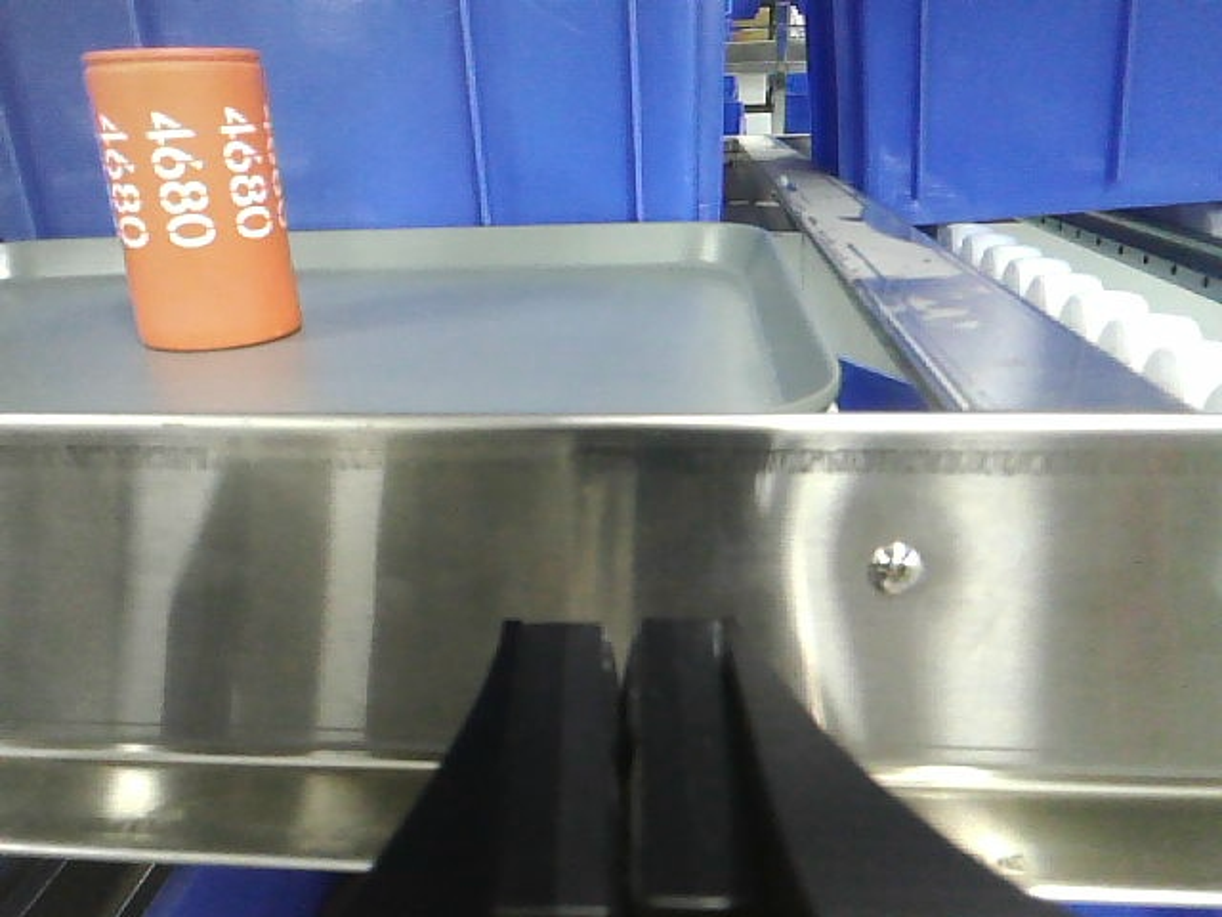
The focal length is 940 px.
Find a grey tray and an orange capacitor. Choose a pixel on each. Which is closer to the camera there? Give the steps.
Grey tray: pixel (617, 316), depth ~ 31.7 cm
Orange capacitor: pixel (180, 113), depth ~ 25.3 cm
Comparison: 25.3 < 31.7
Closer to the camera: orange capacitor
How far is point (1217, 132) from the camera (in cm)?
51.1
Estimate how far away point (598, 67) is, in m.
0.39
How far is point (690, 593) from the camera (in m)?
0.18
